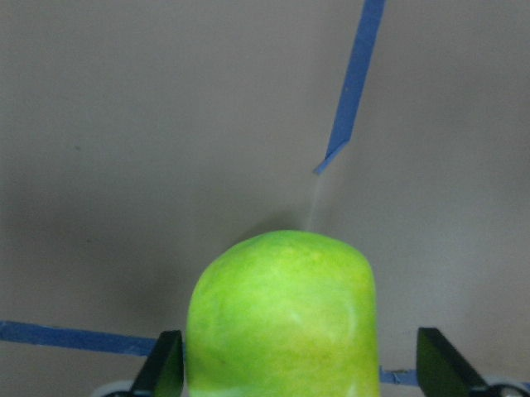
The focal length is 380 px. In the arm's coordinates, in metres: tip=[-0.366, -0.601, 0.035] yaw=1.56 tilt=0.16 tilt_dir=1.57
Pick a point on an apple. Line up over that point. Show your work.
Apple: at (280, 326)
Going straight down, the gripper lands at: (297, 337)
Offset right in the image ≈ -0.009 m
Offset up in the image ≈ 0.013 m
Image right, in the arm's axes = (cos(yaw), sin(yaw)) = (cos(1.56), sin(1.56)) = (0.011, 1.000)
Image up, in the arm's axes = (-sin(yaw), cos(yaw)) = (-1.000, 0.011)
Move = offset right × image right + offset up × image up = -0.009 × (0.011, 1.000) + 0.013 × (-1.000, 0.011) = (-0.013, -0.009) m
Goal = tip + move = (-0.366, -0.601) + (-0.013, -0.009) = (-0.379, -0.610) m
Length of the move = √((-0.013)² + (-0.009)²) = 0.016 m
Lined up before the move (within 0.02 m)? 0.016 < 0.02, so yes
